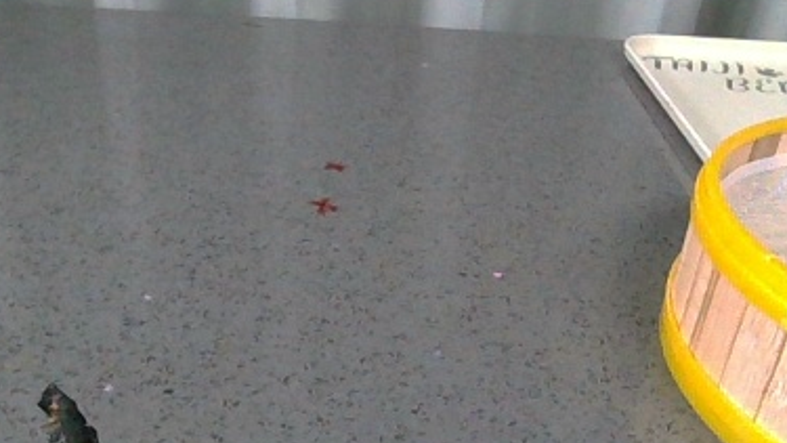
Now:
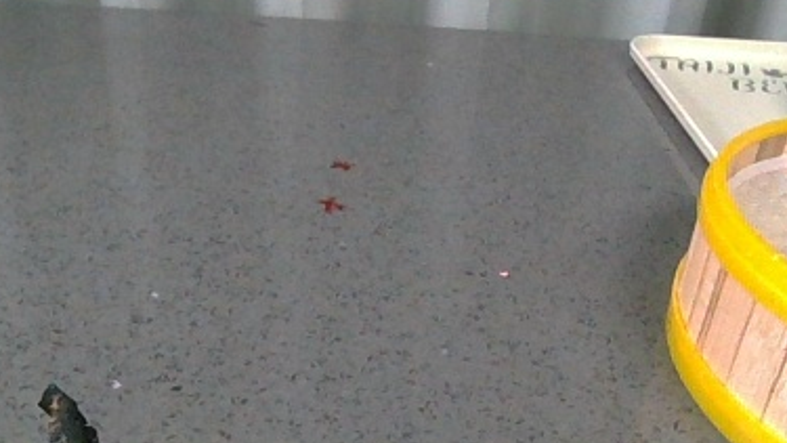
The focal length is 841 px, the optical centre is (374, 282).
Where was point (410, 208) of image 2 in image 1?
[403, 209]
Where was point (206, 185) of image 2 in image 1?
[199, 187]
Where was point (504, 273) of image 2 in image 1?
[498, 274]
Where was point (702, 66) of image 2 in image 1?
[696, 65]
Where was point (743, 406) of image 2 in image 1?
[737, 406]
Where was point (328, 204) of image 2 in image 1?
[321, 205]
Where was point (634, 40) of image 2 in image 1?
[629, 40]
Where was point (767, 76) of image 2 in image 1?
[761, 75]
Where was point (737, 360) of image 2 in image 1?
[730, 360]
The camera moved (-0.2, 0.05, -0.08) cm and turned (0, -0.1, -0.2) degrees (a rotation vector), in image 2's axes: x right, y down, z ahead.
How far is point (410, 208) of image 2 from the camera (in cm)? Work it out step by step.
Match in image 1: (403, 209)
Lens distortion: small
With the camera's turn undone = (403, 209) rotated by (0, 0.1, 0.2) degrees = (405, 209)
Parallax in x = 405 - 410 = -5 px, too small to triangulate
Depth ~ 42.7 cm
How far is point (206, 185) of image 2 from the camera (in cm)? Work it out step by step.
Match in image 1: (199, 187)
Lens distortion: small
With the camera's turn undone = (199, 187) rotated by (0, 0.1, 0.2) degrees = (201, 186)
Parallax in x = 201 - 206 = -5 px, too small to triangulate
Depth ~ 43.8 cm
